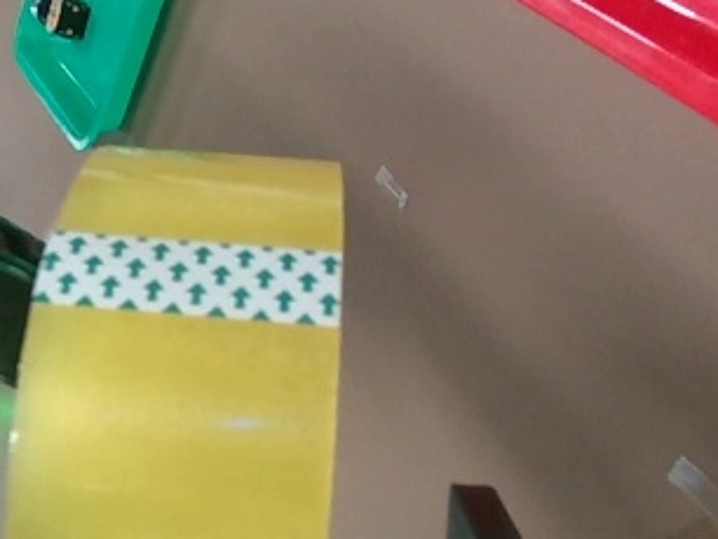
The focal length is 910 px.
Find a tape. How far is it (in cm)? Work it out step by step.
Pixel: (174, 430)
Edges: (13, 426), (333, 449)
Size in the image = √((333 − 13)² + (449 − 426)²) = 321 px
True size ≈ 5.1 cm
Depth = focal length × true size ÷ size in the image = 910 × 5.1 ÷ 321 = 14.5 cm
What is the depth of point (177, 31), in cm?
70.5
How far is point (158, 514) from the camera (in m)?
0.14
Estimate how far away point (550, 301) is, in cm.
38.3
